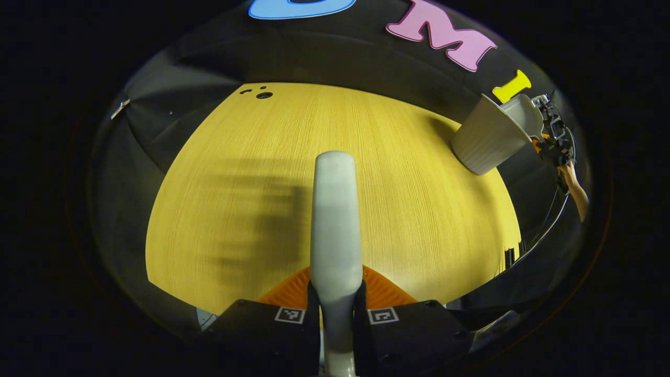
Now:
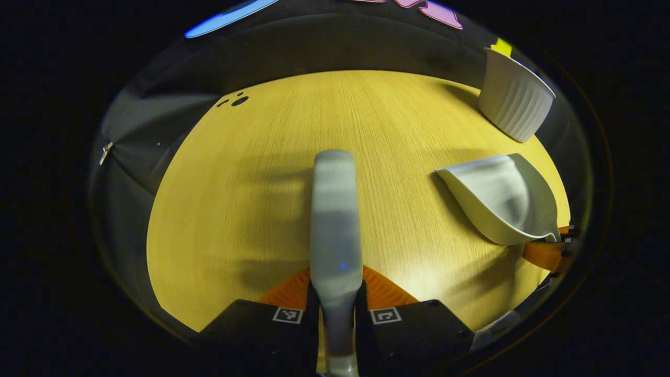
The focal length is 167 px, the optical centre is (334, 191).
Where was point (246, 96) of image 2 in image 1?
[269, 92]
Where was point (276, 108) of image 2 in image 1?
[300, 112]
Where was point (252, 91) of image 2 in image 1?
[274, 88]
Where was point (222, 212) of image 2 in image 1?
[260, 185]
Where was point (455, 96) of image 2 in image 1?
[434, 130]
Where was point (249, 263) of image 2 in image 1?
[284, 221]
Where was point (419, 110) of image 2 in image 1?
[402, 138]
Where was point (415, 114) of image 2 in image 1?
[399, 141]
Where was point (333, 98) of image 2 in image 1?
[345, 116]
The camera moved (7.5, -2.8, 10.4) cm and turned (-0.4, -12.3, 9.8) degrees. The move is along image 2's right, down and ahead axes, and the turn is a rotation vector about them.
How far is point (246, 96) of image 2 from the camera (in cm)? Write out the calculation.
In image 1: (269, 92)
Lens distortion: too large to triangulate
Depth: about 35.1 cm
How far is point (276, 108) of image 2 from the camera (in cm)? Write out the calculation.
In image 1: (300, 112)
Lens distortion: too large to triangulate
Depth: about 28.3 cm
